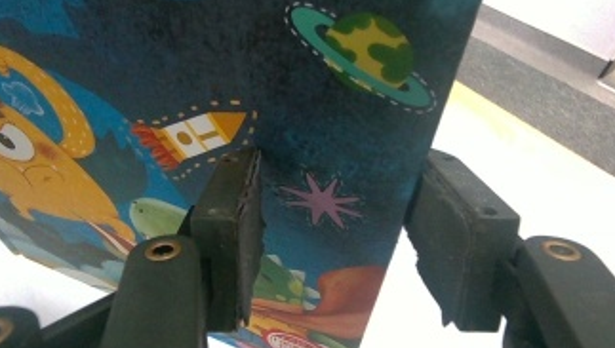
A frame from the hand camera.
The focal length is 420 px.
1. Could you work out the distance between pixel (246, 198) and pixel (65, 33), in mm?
Approximately 60 mm.
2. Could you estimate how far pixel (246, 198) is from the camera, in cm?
Around 8.0 cm.
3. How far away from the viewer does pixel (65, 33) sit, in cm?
The camera is 9.4 cm from pixel (65, 33).
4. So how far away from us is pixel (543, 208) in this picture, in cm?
The camera is 36.6 cm from pixel (543, 208).
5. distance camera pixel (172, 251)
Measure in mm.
It's 69 mm away.
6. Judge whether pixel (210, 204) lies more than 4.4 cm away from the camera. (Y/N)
Y
